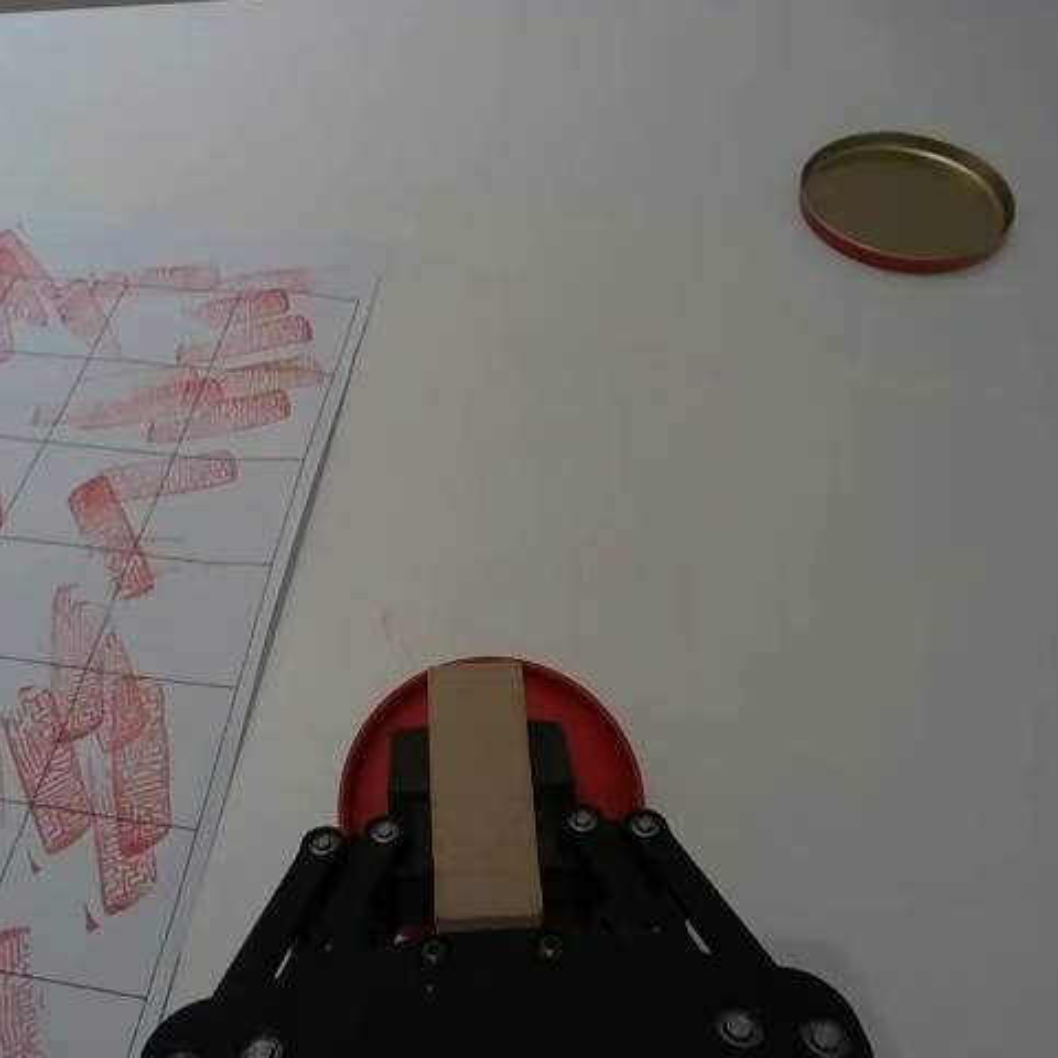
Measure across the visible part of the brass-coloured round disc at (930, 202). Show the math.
Actual span ≈ 6.9 cm
Endpoints: (801, 202), (1015, 202)
Apparent span = 1015 − 801 = 214 px
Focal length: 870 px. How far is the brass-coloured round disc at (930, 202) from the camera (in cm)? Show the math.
Depth = focal length × actual span ÷ apparent span = 870 × 6.9 ÷ 214 = 28.1 cm
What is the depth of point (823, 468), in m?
0.236
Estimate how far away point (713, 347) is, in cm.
25.9
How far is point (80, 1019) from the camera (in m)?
0.171
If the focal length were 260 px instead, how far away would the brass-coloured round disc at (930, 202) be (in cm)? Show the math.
Depth = focal length × actual span ÷ apparent span = 260 × 6.9 ÷ 214 = 8.4 cm
